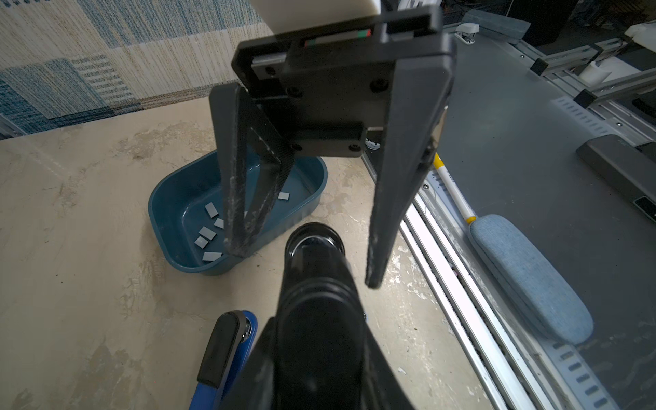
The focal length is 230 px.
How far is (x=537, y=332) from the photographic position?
29.4 cm

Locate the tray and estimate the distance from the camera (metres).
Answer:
(305, 209), 0.339 metres

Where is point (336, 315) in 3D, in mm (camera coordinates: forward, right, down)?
(65, 6, 31)

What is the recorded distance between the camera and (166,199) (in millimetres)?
349

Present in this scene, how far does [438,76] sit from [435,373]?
325 millimetres

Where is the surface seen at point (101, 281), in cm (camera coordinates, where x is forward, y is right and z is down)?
(33.7, -31.2, 11.5)

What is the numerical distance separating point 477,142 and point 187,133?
59.7cm

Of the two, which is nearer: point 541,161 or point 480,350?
point 480,350

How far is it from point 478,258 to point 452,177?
14.2cm

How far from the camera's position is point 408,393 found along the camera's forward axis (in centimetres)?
26.7

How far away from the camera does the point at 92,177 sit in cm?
43.6

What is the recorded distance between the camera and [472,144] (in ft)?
1.500

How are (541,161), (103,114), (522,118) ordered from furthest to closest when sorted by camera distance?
(103,114) → (522,118) → (541,161)

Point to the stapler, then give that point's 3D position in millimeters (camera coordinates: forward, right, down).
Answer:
(319, 312), at (64, 1, 30)

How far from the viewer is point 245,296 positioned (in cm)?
32.3

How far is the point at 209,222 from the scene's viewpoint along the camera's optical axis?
1.235 ft

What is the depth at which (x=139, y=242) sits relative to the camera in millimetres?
367

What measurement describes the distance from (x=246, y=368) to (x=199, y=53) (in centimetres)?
63.7

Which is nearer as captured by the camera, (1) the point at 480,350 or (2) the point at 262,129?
(2) the point at 262,129
